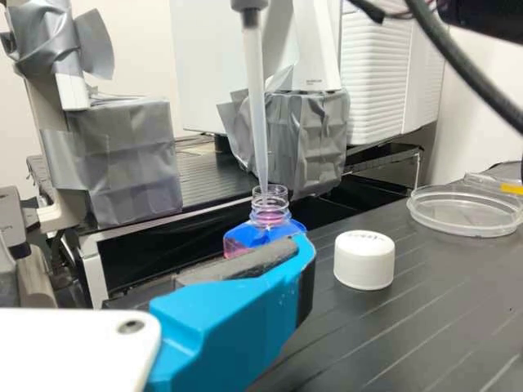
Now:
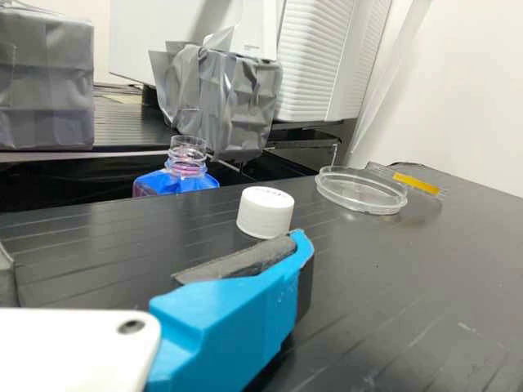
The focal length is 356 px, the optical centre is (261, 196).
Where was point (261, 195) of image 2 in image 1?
[356, 242]
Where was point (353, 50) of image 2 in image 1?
[420, 54]
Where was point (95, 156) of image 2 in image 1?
[185, 216]
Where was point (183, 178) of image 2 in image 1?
[269, 228]
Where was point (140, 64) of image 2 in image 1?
[210, 116]
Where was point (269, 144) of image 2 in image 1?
[346, 169]
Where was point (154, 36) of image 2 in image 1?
[218, 87]
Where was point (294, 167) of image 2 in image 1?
[376, 185]
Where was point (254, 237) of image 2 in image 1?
[355, 288]
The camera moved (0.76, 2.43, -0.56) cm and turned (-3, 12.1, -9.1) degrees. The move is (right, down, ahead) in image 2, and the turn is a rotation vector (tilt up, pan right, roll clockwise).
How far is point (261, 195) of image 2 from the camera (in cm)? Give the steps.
Match in image 1: (356, 242)
Lens distortion: small
Corrected for the turn = (356, 242) rotated by (3, -12.1, 9.1) degrees = (272, 230)
Parallax in y = 230 - 195 = 35 px
Pixels from centre = 230 - 196 = 34 px
Depth = (focal length * move down - pixels from centre * move ahead) / parallax = (356 * 2.43 - 34 * (-0.56)) / 35 = (865.08 - (-19.04)) / 35 = 884.12 / 35 = 25.3 cm
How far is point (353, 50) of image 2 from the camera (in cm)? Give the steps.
Match in image 1: (420, 54)
Lens distortion: small
Corrected for the turn = (420, 54) rotated by (3, -12.1, 9.1) degrees = (359, 63)
Parallax in y = 63 - 50 = 13 px
Pixels from centre = 63 - 196 = -133 px
Depth = (focal length * move down - pixels from centre * move ahead) / parallax = (356 * 2.43 - (-133) * (-0.56)) / 13 = (865.08 - 74.48) / 13 = 790.6 / 13 = 60.8 cm
